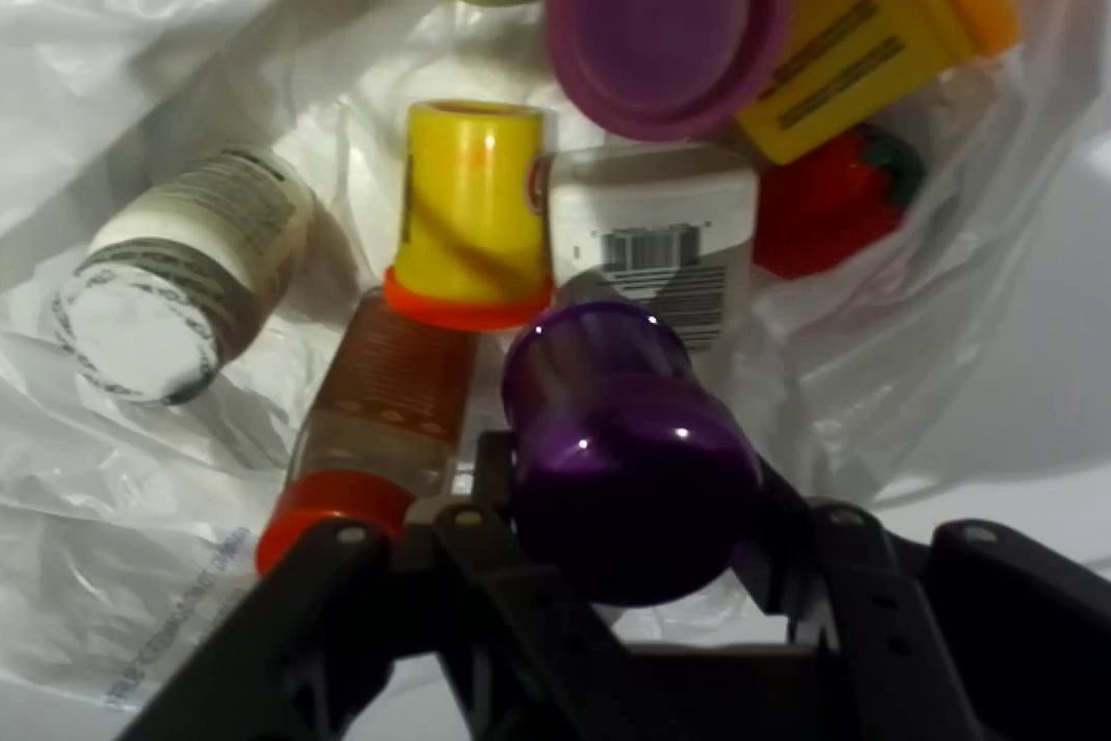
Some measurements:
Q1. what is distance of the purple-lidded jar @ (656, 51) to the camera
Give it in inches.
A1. Looks like 6.6 in.

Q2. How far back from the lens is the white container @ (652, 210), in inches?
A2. Estimated at 8.0 in.

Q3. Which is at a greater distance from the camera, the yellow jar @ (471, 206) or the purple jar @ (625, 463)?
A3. The yellow jar.

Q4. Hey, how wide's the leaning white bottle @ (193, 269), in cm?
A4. 4.5 cm, roughly.

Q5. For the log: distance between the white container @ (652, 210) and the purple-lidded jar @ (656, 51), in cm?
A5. Best guess: 4.5 cm.

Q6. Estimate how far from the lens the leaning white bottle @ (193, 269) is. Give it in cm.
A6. Maybe 18.0 cm.

